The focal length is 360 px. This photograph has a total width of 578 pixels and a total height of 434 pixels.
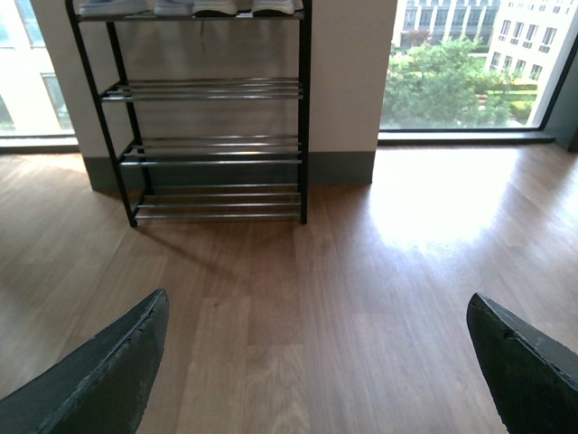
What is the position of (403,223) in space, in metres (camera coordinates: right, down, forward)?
(0.333, 0.007, 1.050)

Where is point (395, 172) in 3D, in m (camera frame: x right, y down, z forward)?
(0.400, -0.185, 1.359)

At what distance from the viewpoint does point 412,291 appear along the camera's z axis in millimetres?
813

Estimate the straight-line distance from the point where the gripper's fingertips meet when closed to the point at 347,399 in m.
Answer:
0.584

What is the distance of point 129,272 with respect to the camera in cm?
86.4

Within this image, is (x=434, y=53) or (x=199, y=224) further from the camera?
(x=434, y=53)

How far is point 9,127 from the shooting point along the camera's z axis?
1.471 meters

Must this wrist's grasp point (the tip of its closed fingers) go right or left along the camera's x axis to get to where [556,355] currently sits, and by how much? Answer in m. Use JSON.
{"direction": "right", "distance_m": 0.047}

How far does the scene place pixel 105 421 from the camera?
2.74 inches

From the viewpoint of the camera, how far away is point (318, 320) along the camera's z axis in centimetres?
74.4

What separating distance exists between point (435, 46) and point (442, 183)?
56.3cm

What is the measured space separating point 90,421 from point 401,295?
801mm

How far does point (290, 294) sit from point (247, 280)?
109mm

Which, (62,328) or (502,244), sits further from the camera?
(502,244)

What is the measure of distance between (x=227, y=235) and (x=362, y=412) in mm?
579

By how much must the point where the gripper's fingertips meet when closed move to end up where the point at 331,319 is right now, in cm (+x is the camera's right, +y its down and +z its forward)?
(8.0, 18.1, 64.6)

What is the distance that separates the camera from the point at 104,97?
2.943ft

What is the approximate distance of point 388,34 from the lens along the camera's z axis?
1.007 m

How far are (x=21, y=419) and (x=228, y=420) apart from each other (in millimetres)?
599

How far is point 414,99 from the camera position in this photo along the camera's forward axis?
150.0 centimetres

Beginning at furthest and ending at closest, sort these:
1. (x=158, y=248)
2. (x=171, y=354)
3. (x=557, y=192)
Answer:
(x=557, y=192), (x=158, y=248), (x=171, y=354)

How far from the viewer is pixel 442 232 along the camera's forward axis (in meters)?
1.008

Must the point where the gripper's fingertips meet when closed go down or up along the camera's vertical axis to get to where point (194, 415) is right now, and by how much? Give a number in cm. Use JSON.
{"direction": "down", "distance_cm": 29.4}

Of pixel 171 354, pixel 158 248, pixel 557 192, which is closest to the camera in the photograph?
pixel 171 354

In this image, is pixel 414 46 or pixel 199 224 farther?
pixel 414 46

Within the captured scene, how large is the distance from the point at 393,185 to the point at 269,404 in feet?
2.909

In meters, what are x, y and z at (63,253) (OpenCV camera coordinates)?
(-0.585, 0.084, 0.925)
